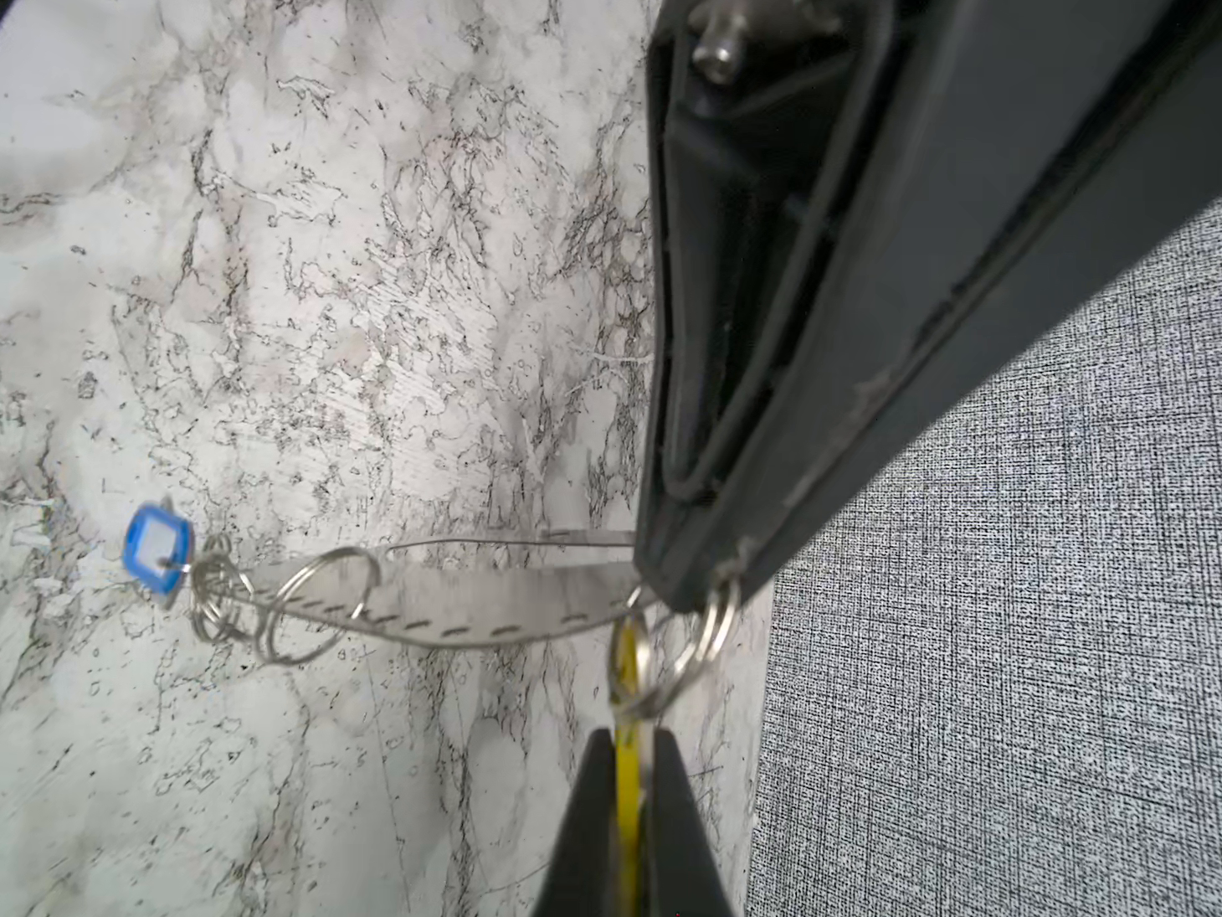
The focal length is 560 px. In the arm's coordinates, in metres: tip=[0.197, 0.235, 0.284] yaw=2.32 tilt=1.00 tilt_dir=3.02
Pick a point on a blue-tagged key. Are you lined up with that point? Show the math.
Blue-tagged key: pixel (156, 554)
Going straight down, the gripper lands at: (195, 600)
Offset right in the image ≈ -0.014 m
Offset up in the image ≈ 0.020 m
Image right, in the arm's axes = (cos(yaw), sin(yaw)) = (cos(2.32), sin(2.32)) = (-0.681, 0.732)
Image up, in the arm's axes = (-sin(yaw), cos(yaw)) = (-0.732, -0.681)
Move = offset right · image right + offset up · image up = -0.014 · (-0.681, 0.732) + 0.020 · (-0.732, -0.681) = (-0.005, -0.024) m
New position = tip + move = (0.197, 0.235) + (-0.005, -0.024) = (0.192, 0.211) m
Distance to move = √((-0.005)² + (-0.024)²) = 0.025 m
Lined up (within 0.02 m)? 0.025 ≥ 0.02, so no
